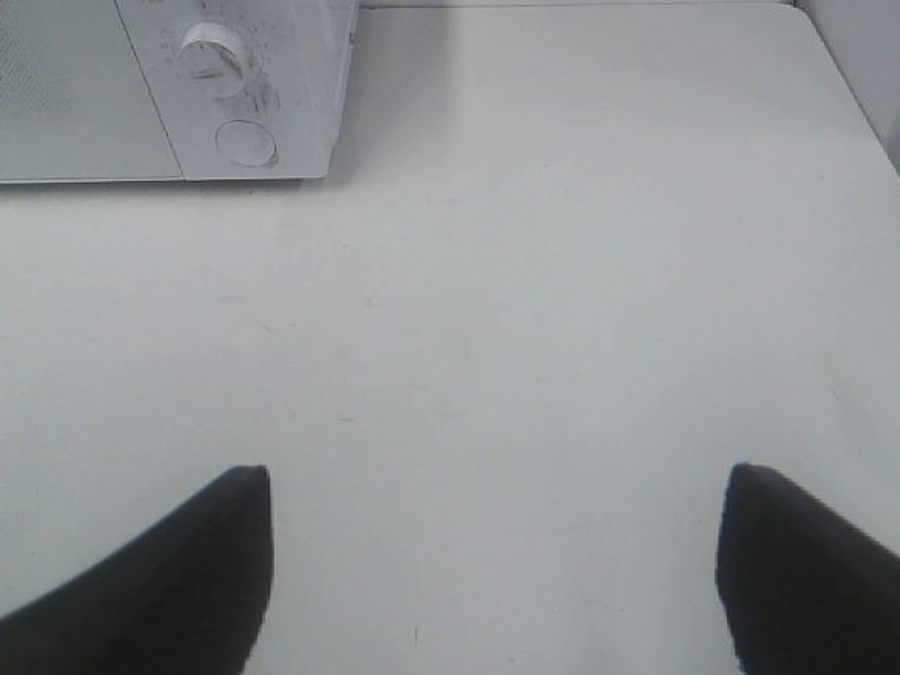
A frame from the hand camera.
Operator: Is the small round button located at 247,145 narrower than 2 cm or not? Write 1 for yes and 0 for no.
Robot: 0
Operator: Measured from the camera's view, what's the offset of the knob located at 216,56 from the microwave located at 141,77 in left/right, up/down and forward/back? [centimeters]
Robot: 5.3 to the right, then 0.2 up, then 2.8 back
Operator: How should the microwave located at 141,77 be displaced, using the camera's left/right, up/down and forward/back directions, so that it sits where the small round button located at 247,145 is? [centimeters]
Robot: 4.8 to the right, then 3.0 down, then 3.9 forward
